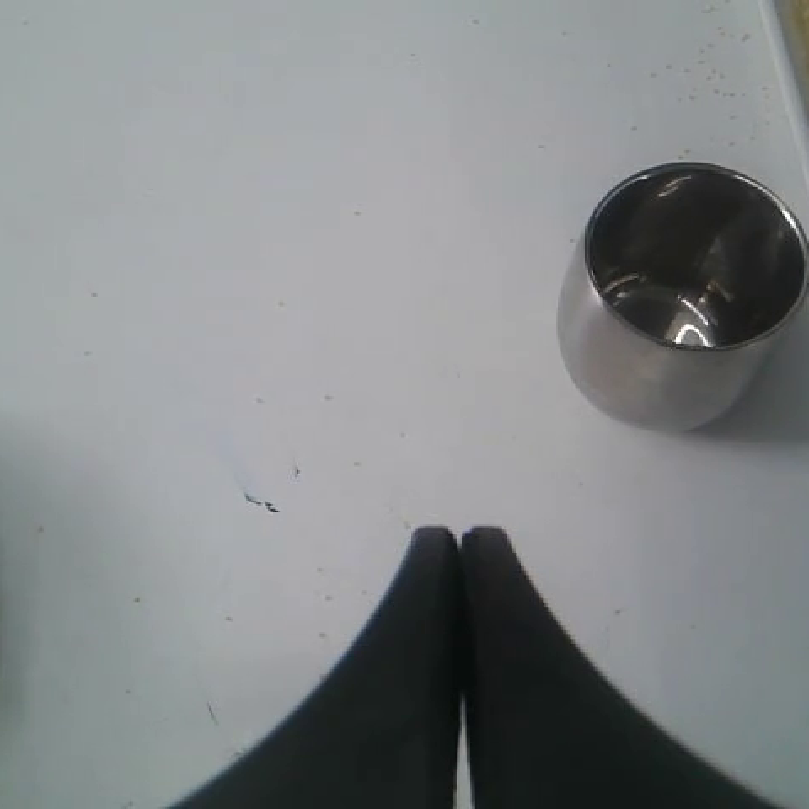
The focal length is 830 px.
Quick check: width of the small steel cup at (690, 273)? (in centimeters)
about 6.5 cm
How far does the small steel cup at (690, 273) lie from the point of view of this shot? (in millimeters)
about 303 mm
